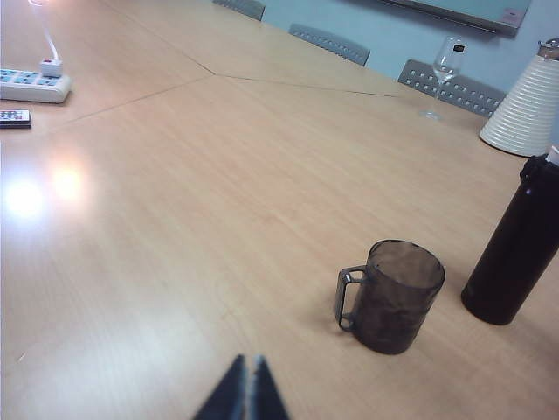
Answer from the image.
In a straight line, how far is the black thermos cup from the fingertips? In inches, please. roughly 13.9 inches
